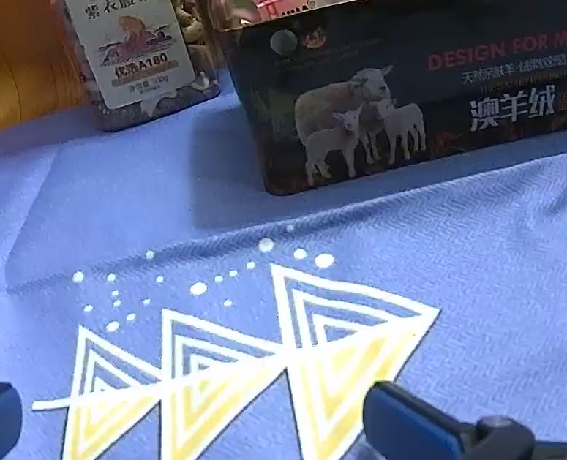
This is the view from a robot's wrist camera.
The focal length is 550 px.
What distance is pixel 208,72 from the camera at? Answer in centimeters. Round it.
36 centimeters

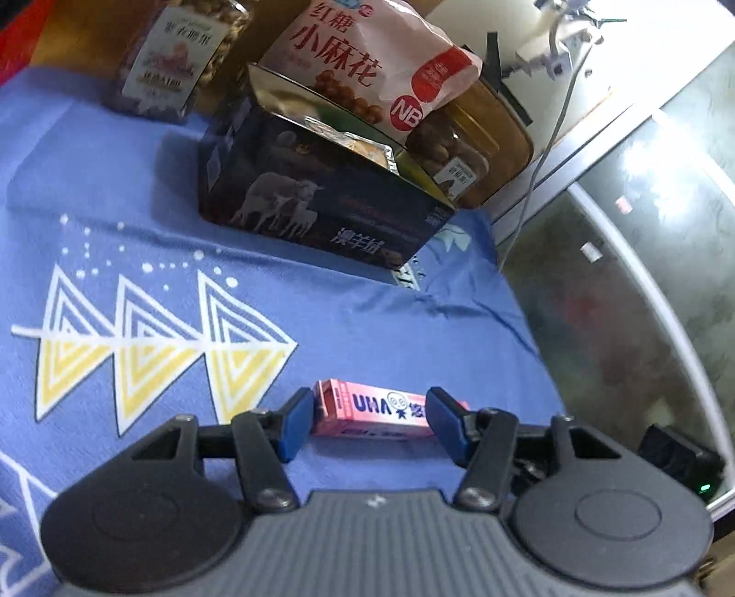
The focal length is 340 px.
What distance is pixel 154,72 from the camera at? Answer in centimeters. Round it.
18 centimeters

